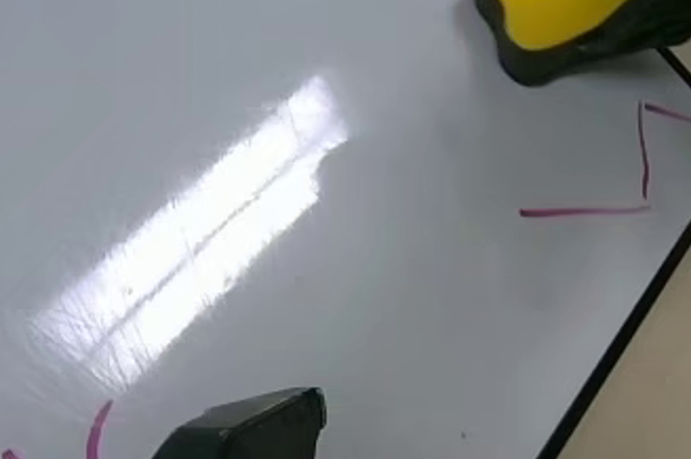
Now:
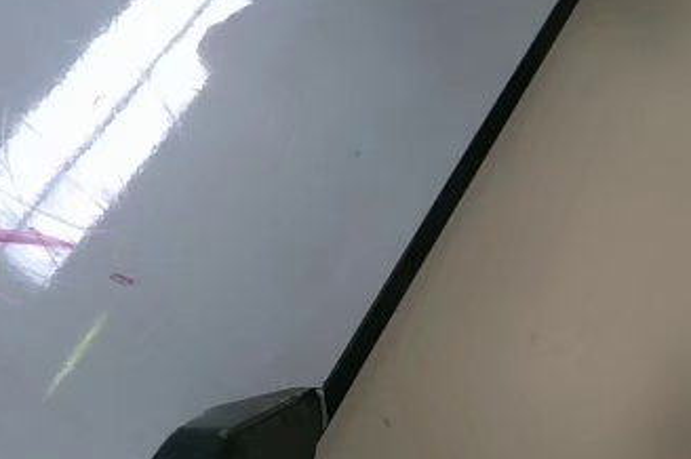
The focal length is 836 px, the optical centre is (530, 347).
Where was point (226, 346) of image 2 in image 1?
out of view
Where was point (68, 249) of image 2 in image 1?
out of view
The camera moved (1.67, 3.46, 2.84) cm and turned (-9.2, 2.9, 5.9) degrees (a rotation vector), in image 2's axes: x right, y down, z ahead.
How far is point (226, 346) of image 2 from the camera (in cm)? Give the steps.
In image 1: out of view, so can't triangulate
Estimated depth ≈ 14.6 cm
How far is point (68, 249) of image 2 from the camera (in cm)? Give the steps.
In image 1: out of view, so can't triangulate
Estimated depth ≈ 13.7 cm
